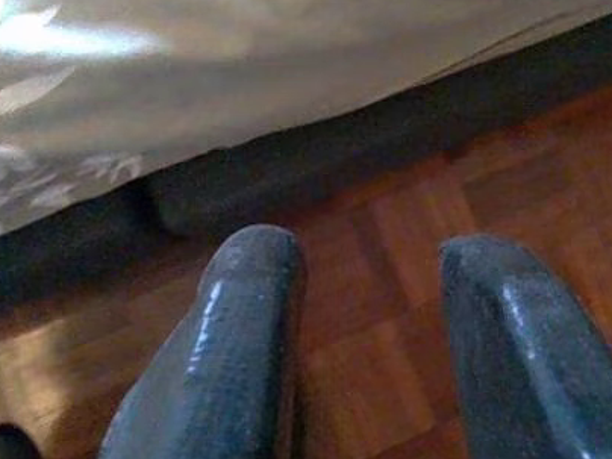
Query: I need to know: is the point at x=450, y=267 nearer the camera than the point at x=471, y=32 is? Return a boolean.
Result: true
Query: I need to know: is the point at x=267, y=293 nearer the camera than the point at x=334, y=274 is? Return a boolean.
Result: true
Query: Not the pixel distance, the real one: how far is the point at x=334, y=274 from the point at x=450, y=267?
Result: 614 mm
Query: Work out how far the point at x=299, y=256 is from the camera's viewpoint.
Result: 88 mm
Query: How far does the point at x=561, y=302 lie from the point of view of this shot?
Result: 69 mm
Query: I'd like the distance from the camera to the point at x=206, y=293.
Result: 74 mm
